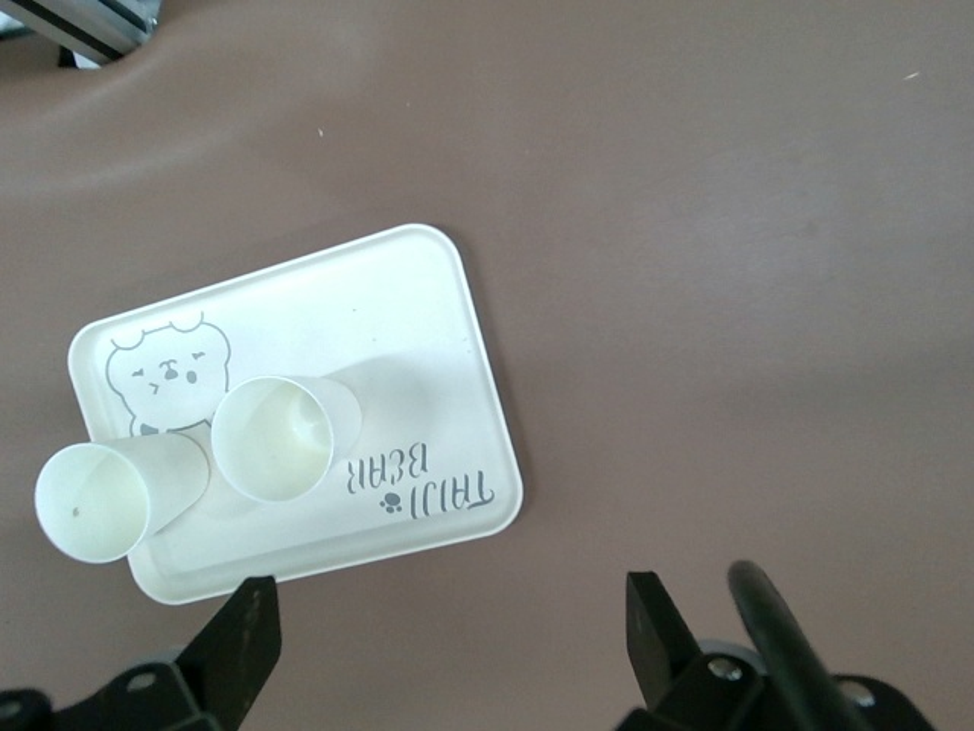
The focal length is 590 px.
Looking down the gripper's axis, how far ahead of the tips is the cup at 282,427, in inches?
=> 9.4 in
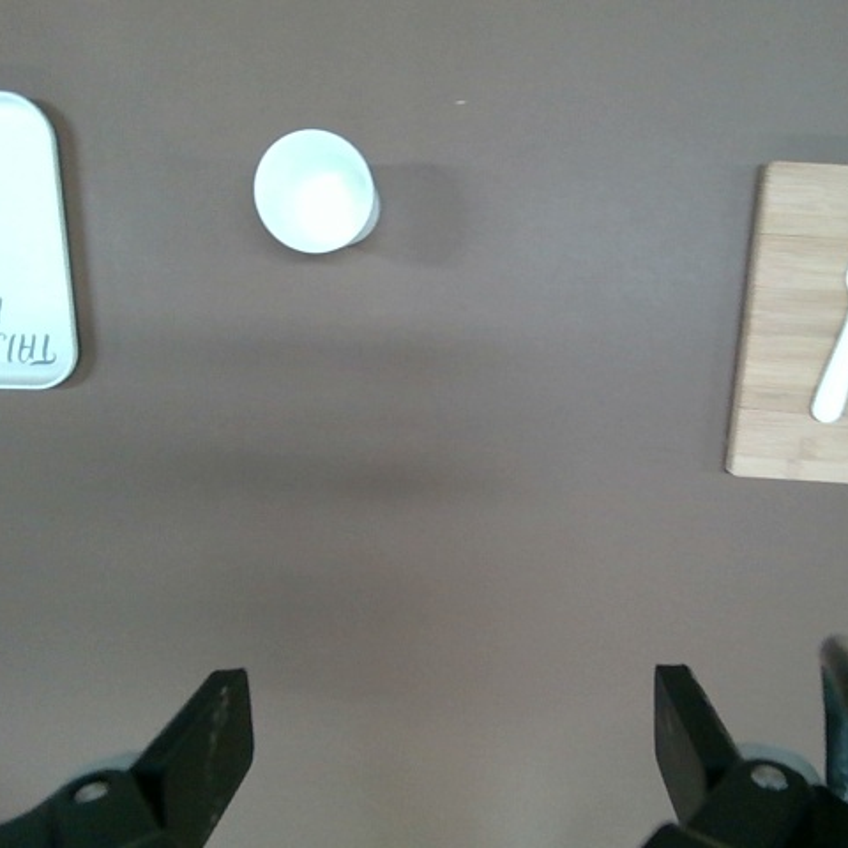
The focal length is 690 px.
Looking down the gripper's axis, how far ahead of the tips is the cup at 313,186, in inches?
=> 13.9 in
